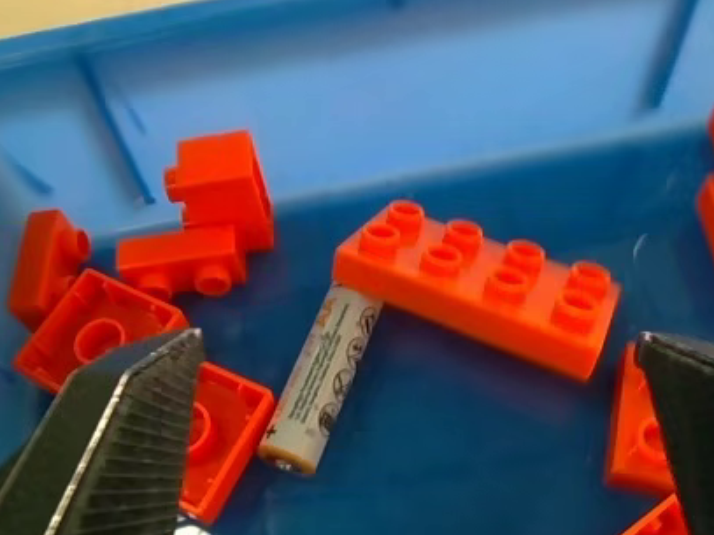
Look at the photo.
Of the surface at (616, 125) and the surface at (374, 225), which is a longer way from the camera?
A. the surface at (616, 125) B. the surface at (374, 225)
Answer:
A
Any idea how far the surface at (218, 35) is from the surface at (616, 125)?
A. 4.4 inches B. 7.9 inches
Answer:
A
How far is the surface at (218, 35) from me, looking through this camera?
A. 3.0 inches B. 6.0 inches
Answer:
B
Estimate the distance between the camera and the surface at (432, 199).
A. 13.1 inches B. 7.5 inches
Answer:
B
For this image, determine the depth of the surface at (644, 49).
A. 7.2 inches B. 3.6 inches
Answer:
A
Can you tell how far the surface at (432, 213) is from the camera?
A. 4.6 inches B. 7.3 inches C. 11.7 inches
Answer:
B
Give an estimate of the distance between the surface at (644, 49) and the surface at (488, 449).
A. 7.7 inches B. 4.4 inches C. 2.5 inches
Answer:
B
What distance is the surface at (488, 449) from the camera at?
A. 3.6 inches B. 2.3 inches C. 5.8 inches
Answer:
C
